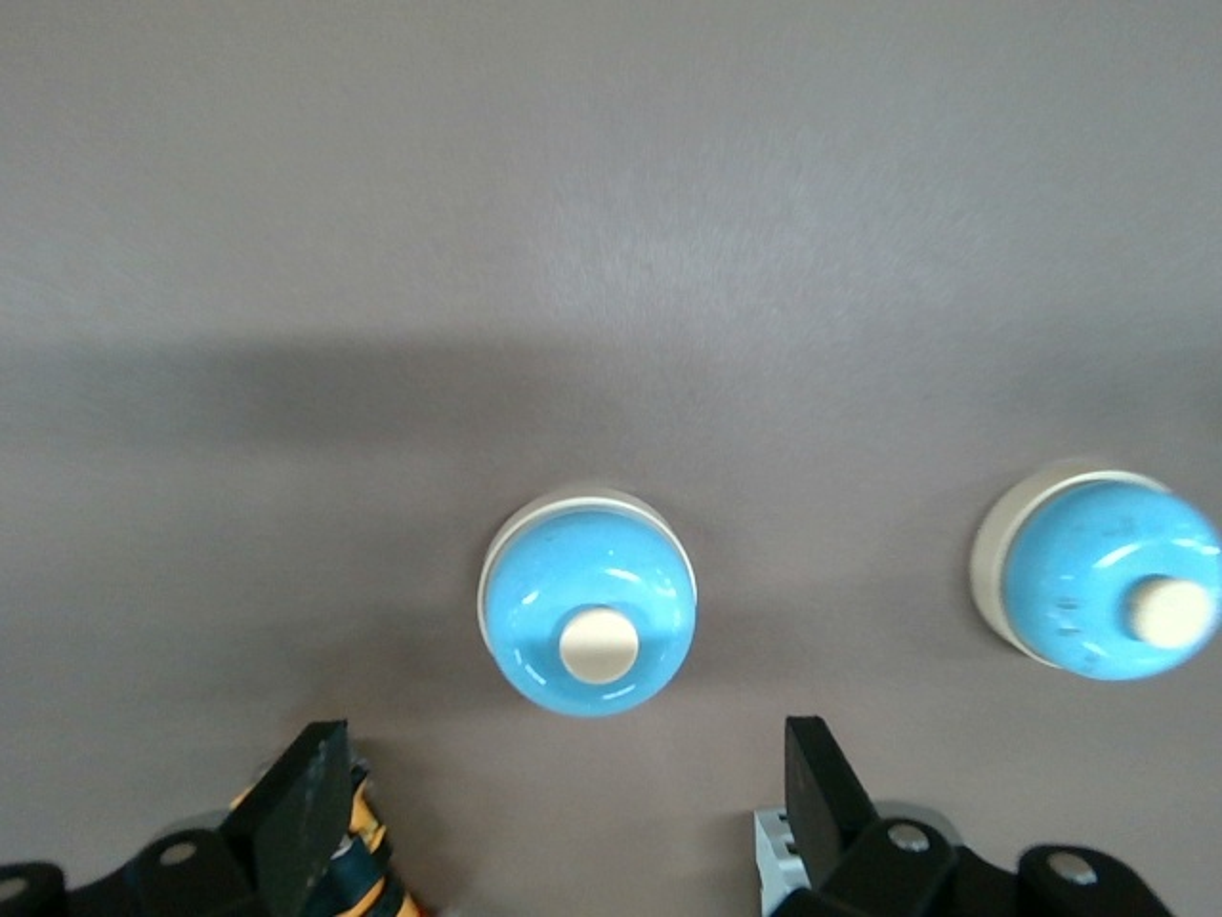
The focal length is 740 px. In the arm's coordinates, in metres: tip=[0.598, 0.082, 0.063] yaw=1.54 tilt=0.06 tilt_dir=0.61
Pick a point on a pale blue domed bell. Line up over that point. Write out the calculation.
Pale blue domed bell: pixel (587, 583)
Where the gripper would land: (568, 679)
Gap right in the picture ≈ 0.005 m
Gap up in the picture ≈ 0.024 m
Picture right, in the arm's axes = (cos(yaw), sin(yaw)) = (cos(1.54), sin(1.54)) = (0.031, 1.000)
Picture up, in the arm's axes = (-sin(yaw), cos(yaw)) = (-1.000, 0.031)
Move = gap right × picture right + gap up × picture up = 0.005 × (0.031, 1.000) + 0.024 × (-1.000, 0.031) = (-0.024, 0.006) m
New position = tip + move = (0.598, 0.082) + (-0.024, 0.006) = (0.574, 0.088) m
Length of the move = √((-0.024)² + 0.006²) = 0.025 m
Already lined up (within 0.02 m)? 0.025 ≥ 0.02, so no
